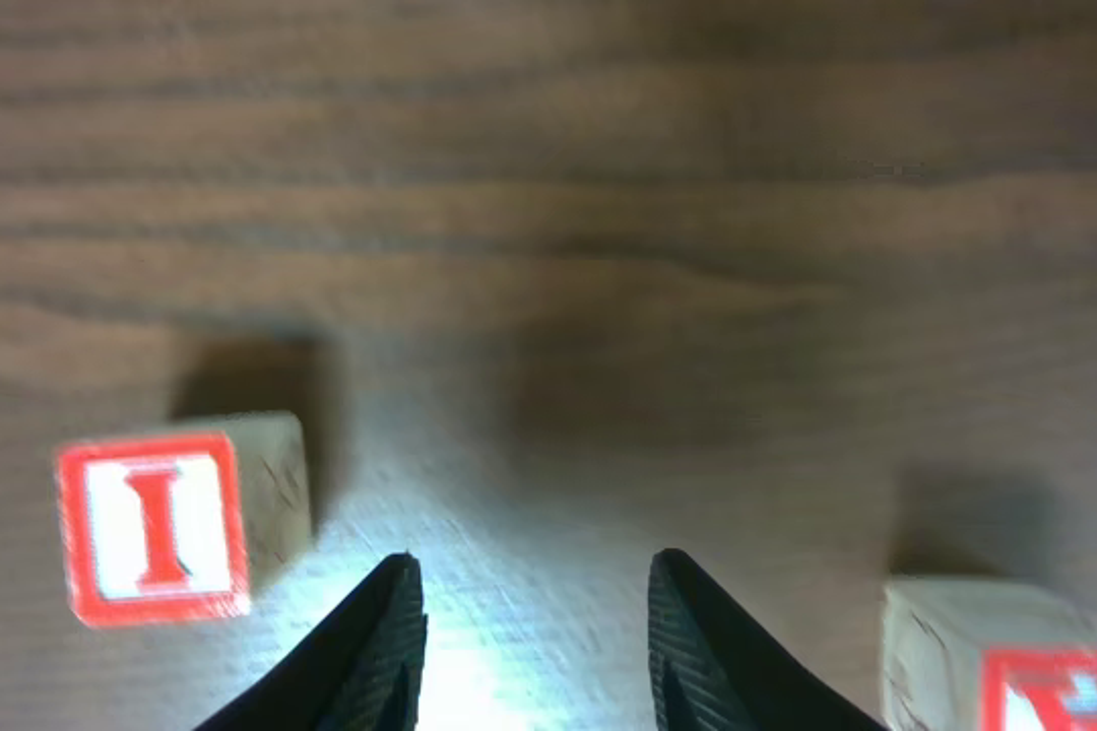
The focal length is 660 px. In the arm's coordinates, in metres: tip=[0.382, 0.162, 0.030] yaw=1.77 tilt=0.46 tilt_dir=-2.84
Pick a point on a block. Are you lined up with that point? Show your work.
Block: pixel (183, 498)
Spot straight below the gripper: (537, 537)
Offset right in the picture ≈ -0.057 m
Offset up in the picture ≈ 0.012 m
Picture right, in the arm's axes = (cos(yaw), sin(yaw)) = (cos(1.77), sin(1.77)) = (-0.198, 0.980)
Picture up, in the arm's axes = (-sin(yaw), cos(yaw)) = (-0.980, -0.198)
Move = offset right * picture right + offset up * picture up = -0.057 * (-0.198, 0.980) + 0.012 * (-0.980, -0.198) = (0.000, -0.058) m
New position = tip + move = (0.382, 0.162) + (0.000, -0.058) = (0.382, 0.104) m
Length of the move = sqrt(0.000^2 + (-0.058)^2) = 0.058 m
Lined up (within 0.02 m)? 0.058 >= 0.02, so no
